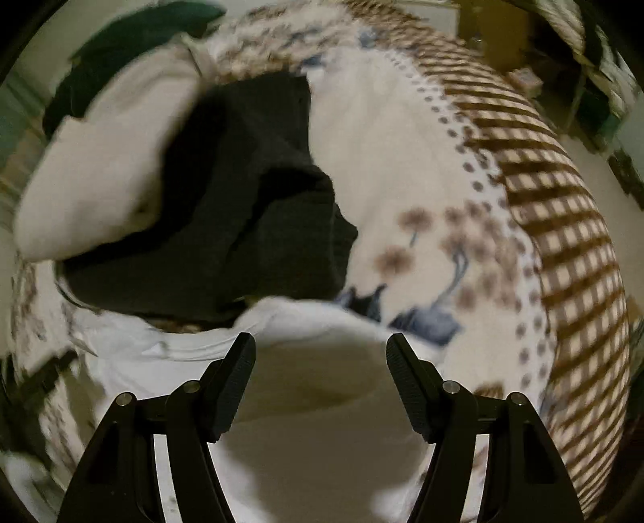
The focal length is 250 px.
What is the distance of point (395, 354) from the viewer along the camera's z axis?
10.0 cm

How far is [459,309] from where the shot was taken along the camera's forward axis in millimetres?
155

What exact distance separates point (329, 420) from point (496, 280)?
159 mm

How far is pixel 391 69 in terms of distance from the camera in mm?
230

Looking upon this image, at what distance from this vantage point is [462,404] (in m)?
0.061

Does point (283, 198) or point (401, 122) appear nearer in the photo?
point (283, 198)

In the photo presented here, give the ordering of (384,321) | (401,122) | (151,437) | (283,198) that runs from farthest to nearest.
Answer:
1. (401,122)
2. (384,321)
3. (283,198)
4. (151,437)

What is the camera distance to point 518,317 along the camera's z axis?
0.469 feet

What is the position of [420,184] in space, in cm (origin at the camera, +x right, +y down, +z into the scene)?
(8.2, -7.5, 18.5)

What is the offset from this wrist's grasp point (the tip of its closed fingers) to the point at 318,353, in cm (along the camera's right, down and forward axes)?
(-0.4, 1.7, 3.1)

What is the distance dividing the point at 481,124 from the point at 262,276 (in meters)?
0.266

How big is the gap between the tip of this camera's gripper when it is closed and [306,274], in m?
0.039

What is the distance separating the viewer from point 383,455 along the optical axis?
0.432 ft

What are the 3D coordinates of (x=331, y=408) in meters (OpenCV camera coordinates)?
(0.007, 0.091, 0.150)

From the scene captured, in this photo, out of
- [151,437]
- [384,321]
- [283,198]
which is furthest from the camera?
[384,321]

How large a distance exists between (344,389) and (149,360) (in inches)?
7.35

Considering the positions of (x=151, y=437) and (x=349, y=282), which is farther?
(x=349, y=282)

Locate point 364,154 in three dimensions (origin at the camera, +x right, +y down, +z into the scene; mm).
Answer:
(38, -109, 203)

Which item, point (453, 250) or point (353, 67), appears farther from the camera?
point (353, 67)

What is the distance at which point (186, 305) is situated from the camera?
147 mm

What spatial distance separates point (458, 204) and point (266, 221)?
151 millimetres

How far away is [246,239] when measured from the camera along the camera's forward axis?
5.04 inches

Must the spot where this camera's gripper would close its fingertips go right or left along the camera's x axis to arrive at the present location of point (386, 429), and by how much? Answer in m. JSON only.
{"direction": "right", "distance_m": 0.042}

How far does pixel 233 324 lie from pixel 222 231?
0.080 meters

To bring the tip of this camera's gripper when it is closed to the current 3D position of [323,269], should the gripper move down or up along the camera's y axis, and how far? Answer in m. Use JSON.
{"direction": "up", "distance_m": 0.039}

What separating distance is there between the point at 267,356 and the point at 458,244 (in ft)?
0.538

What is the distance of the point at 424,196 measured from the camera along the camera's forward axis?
0.182 metres
